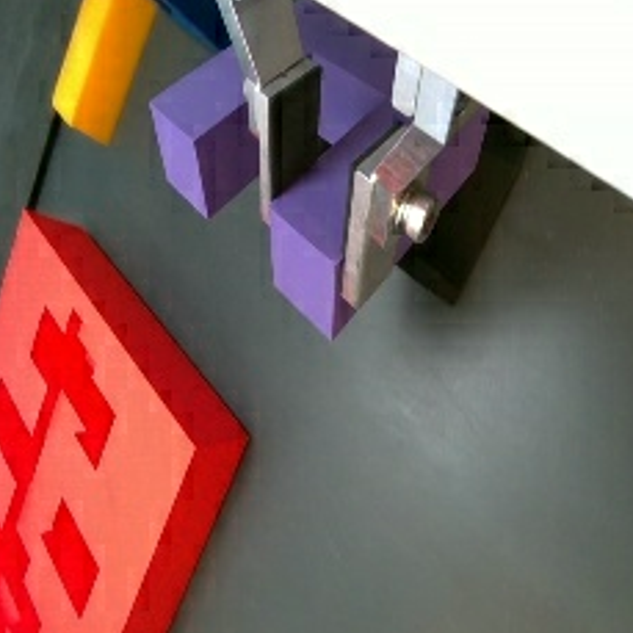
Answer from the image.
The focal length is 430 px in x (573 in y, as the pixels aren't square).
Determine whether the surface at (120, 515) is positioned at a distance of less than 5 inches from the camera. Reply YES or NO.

NO

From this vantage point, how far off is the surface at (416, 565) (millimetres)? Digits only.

226

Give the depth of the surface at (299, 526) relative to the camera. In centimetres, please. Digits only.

25.9

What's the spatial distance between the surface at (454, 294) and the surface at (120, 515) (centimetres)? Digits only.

21.8

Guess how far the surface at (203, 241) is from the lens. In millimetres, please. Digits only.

313

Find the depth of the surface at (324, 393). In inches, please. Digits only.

10.1

